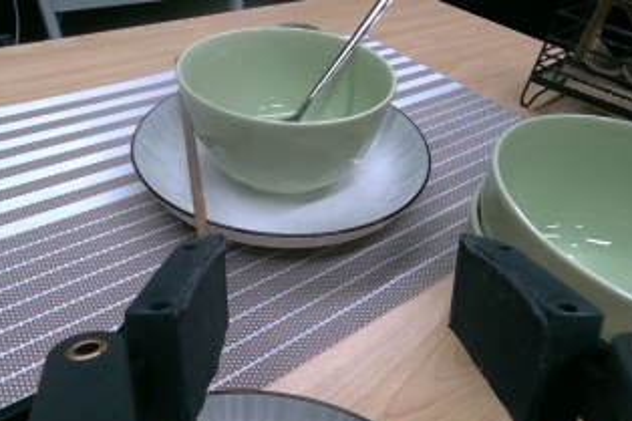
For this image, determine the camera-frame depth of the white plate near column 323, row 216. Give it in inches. 10.1 inches.
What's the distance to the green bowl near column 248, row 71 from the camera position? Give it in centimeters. 28.5 centimeters.
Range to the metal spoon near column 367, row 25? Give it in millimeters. 271 millimeters.
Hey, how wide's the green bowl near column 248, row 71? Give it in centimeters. 9.8 centimeters.
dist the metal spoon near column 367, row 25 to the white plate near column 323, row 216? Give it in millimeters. 124 millimeters.
